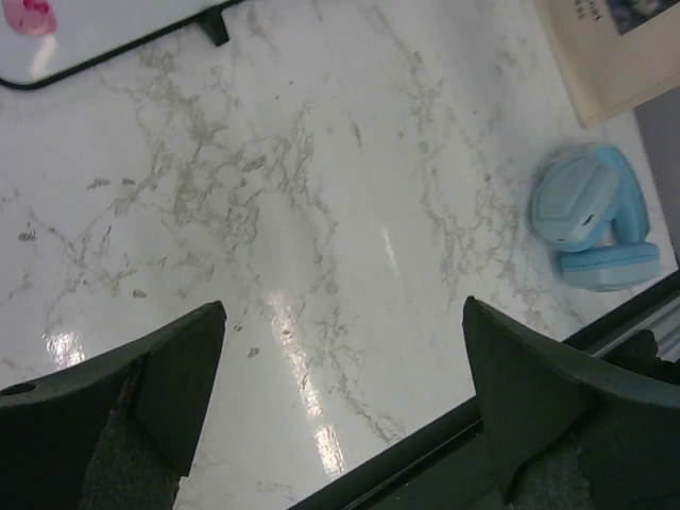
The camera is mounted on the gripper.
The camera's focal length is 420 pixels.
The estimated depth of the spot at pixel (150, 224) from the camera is 33 cm.
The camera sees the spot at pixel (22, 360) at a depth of 29 cm.
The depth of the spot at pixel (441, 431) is 44 cm.
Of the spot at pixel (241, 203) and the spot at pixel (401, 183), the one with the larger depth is the spot at pixel (401, 183).
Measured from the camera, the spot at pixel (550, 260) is 54 cm away.
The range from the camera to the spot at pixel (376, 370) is 41 cm.
